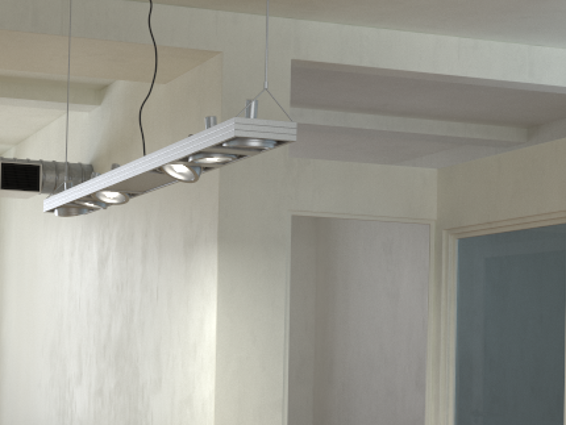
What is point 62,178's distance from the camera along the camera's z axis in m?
10.9

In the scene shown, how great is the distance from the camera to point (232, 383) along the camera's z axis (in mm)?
8475

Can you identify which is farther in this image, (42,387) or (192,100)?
(42,387)

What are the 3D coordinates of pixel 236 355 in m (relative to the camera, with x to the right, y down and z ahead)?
(-0.33, 1.03, 8.51)

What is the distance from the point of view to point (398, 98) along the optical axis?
1171 cm

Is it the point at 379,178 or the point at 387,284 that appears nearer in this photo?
the point at 379,178

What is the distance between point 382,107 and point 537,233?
382 cm

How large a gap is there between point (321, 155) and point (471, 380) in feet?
20.2

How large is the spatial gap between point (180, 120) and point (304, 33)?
1.12 m

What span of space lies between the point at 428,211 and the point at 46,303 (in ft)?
15.2

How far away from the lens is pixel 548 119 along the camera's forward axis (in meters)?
12.8

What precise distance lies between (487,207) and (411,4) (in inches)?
59.9

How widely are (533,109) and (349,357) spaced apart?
478cm

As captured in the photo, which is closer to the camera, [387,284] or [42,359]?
[42,359]

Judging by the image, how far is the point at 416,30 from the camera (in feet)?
31.0

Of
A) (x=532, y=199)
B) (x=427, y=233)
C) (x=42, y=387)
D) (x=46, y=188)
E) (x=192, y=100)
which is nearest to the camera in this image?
(x=532, y=199)

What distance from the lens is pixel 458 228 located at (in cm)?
919

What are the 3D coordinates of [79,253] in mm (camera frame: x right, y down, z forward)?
(-1946, 380, 11336)

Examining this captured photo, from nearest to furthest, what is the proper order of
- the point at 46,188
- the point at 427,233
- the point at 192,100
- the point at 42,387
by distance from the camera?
1. the point at 192,100
2. the point at 46,188
3. the point at 42,387
4. the point at 427,233

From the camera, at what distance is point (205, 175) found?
8.81 metres

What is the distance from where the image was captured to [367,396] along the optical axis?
50.6ft

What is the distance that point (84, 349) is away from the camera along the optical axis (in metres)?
11.0

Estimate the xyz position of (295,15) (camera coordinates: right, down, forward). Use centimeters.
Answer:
(6, -142, 893)
